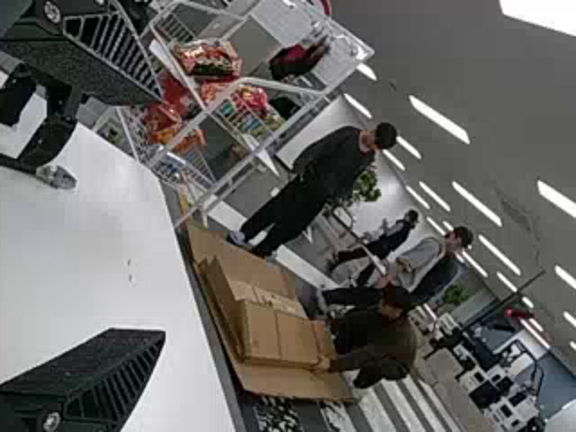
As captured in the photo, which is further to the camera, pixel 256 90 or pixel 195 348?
pixel 256 90

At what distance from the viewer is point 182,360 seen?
57.2 cm

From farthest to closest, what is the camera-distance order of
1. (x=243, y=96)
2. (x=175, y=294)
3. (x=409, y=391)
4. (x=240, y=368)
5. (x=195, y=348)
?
(x=409, y=391), (x=240, y=368), (x=243, y=96), (x=175, y=294), (x=195, y=348)

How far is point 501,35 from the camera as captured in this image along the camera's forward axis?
2.959 meters

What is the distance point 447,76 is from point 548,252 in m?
3.053

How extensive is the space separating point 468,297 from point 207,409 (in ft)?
27.784

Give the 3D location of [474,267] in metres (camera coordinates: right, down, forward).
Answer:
(3.930, 1.083, 8.032)

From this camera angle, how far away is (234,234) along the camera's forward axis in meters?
3.467

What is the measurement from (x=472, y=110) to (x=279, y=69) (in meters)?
3.689

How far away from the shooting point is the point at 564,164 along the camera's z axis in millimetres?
3450

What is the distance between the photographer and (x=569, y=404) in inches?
306.41

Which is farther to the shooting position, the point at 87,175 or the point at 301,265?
the point at 301,265

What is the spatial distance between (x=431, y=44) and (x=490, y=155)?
163.4 centimetres

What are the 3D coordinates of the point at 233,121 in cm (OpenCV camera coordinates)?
(-17.5, -30.4, 126.7)

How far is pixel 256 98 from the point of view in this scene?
126.5cm

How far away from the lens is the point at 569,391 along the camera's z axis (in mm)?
7715

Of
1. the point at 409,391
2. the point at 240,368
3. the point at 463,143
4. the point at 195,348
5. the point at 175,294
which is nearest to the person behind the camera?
the point at 195,348

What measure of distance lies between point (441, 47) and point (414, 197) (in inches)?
165.63

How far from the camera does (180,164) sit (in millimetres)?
1416

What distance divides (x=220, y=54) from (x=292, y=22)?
31.4 cm

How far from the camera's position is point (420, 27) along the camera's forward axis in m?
4.019

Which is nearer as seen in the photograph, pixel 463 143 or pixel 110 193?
pixel 110 193

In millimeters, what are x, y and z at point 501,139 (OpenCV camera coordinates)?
(2364, -849, 4193)
